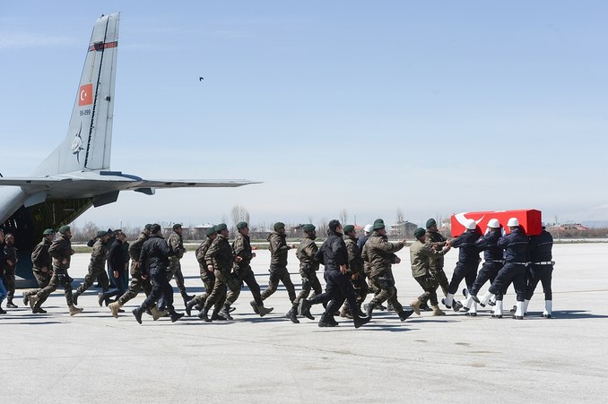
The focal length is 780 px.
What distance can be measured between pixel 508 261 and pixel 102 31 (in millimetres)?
14560

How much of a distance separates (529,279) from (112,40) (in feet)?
47.5

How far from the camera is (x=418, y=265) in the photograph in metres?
15.3

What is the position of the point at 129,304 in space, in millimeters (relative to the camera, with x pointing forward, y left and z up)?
(19264, 4296, -2518)

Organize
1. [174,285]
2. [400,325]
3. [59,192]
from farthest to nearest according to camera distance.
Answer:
[174,285], [59,192], [400,325]

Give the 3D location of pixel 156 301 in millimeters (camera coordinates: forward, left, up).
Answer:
(14770, 2786, -1880)

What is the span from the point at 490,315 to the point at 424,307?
149 cm

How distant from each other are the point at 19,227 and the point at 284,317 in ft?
39.8

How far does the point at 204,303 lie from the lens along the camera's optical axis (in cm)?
1628

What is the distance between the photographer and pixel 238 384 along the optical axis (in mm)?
8721

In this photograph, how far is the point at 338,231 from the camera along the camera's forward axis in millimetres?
13858

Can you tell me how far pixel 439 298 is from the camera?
19.6 m

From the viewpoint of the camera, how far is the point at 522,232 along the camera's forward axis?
49.0ft

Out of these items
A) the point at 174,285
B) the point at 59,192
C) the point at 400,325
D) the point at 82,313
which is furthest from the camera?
the point at 174,285

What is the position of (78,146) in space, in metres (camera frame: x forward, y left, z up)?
(23.34, 6.73, 1.66)

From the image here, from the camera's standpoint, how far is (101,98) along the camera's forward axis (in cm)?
2326

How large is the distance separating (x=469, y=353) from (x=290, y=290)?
5.54 metres

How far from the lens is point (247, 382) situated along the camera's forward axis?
8869mm

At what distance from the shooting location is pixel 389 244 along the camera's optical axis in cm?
1401

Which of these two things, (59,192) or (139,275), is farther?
(59,192)

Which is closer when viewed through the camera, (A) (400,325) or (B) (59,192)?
(A) (400,325)

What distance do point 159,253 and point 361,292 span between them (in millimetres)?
3944
